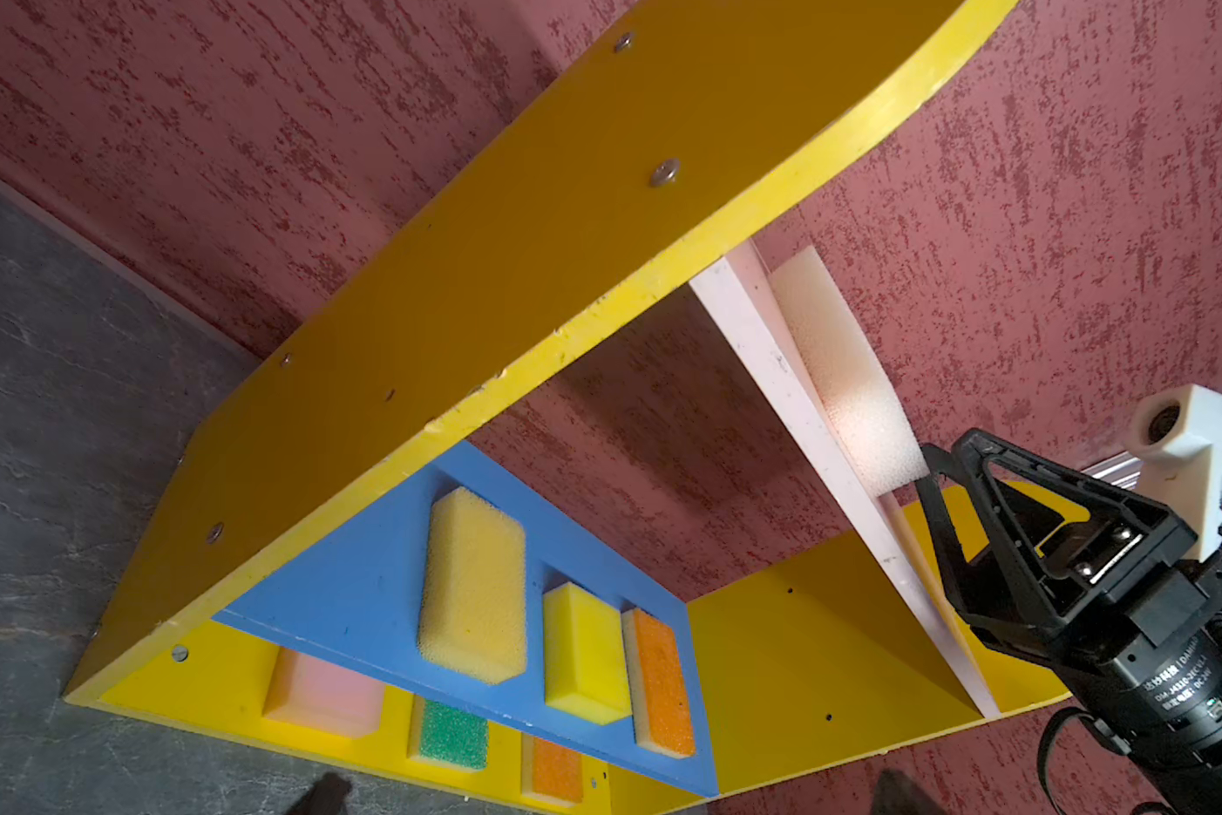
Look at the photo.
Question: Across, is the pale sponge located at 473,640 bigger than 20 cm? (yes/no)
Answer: No

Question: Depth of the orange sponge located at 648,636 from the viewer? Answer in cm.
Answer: 56.1 cm from the camera.

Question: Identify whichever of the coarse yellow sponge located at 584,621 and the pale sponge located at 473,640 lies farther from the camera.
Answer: The coarse yellow sponge is further away.

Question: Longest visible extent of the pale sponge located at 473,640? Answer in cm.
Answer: 11.7 cm or so.

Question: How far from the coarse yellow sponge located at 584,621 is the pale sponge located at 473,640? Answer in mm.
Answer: The distance is about 119 mm.

